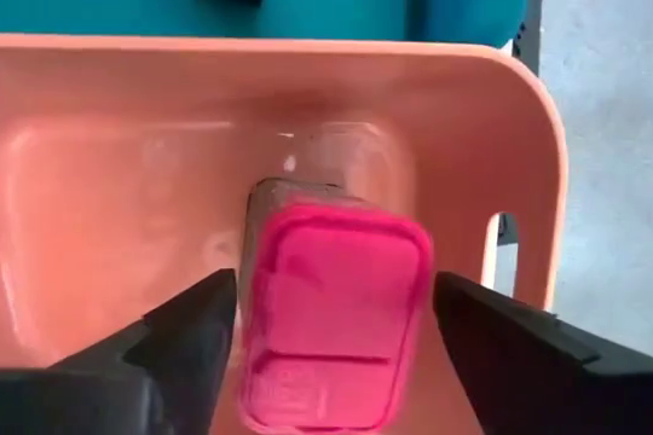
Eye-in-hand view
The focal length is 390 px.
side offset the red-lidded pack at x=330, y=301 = 2 mm to the left
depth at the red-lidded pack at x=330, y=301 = 101 mm
